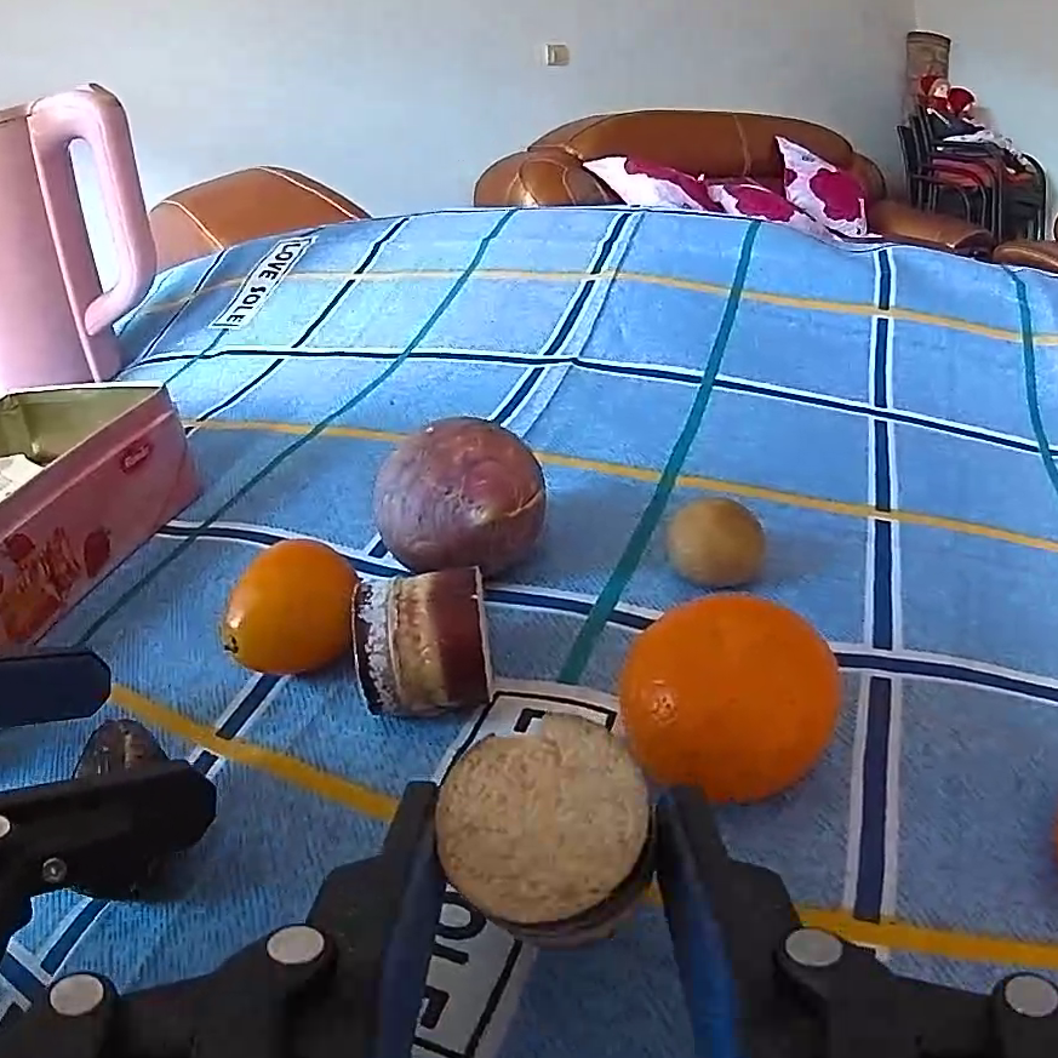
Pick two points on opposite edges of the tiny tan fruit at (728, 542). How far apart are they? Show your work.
Real span ≈ 2.8 cm
Edge pixels: (667, 542), (764, 542)
Apparent span = 764 - 667 = 97 px
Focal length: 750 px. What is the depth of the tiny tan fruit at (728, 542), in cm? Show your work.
Distance from the camera = focal length · real span / apparent span = 750 · 2.8 / 97 = 21.6 cm
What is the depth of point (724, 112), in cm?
266.1
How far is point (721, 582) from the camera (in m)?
0.209
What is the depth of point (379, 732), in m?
0.175
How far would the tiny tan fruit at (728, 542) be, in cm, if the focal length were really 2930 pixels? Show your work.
Distance from the camera = focal length · real span / apparent span = 2930 · 2.8 / 97 = 84.6 cm
